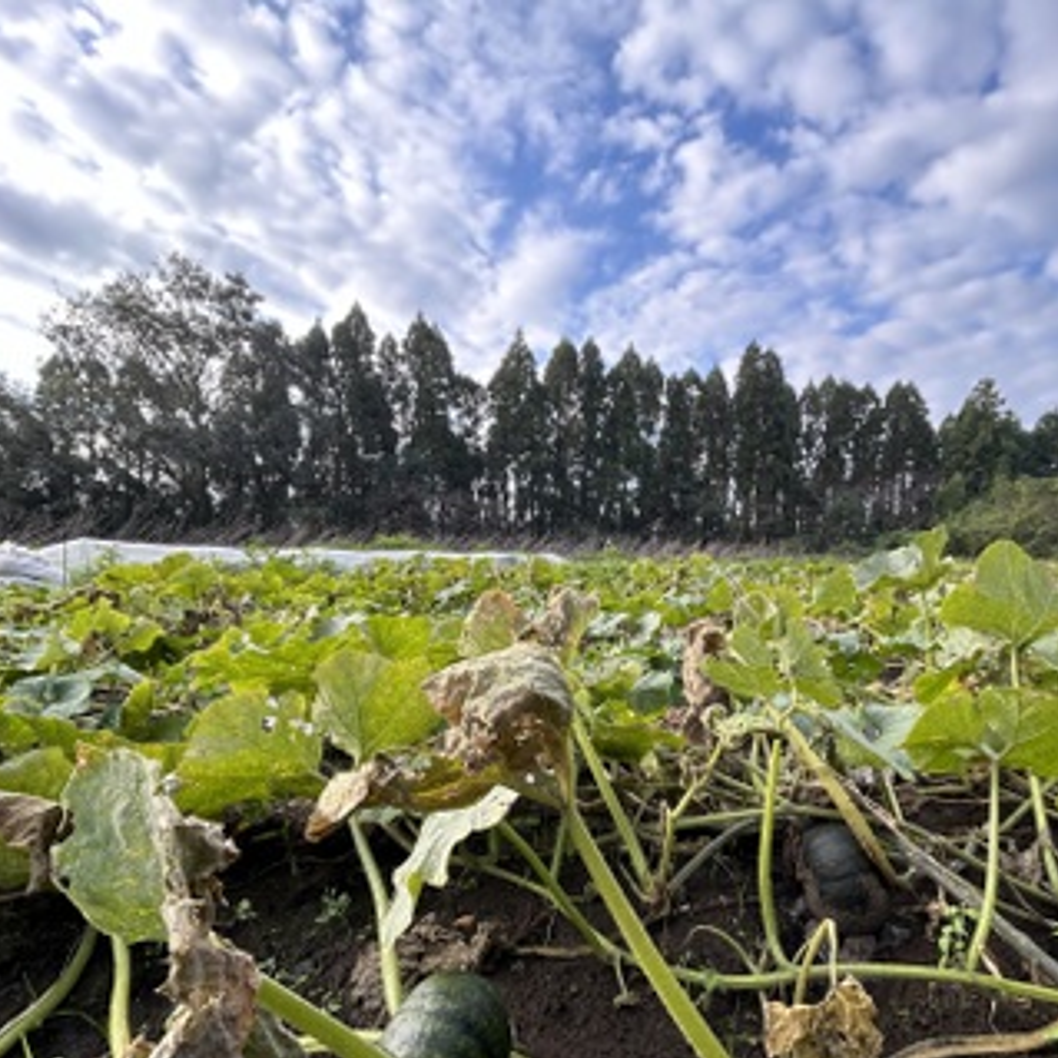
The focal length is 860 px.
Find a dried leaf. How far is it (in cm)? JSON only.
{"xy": [399, 791], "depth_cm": 64.9}
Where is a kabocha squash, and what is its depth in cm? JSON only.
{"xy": [840, 880], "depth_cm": 95.2}
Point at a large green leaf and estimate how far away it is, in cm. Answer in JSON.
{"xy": [1013, 731], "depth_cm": 87.8}
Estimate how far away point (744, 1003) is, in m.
0.87
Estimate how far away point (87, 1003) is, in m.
0.88
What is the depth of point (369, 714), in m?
0.81
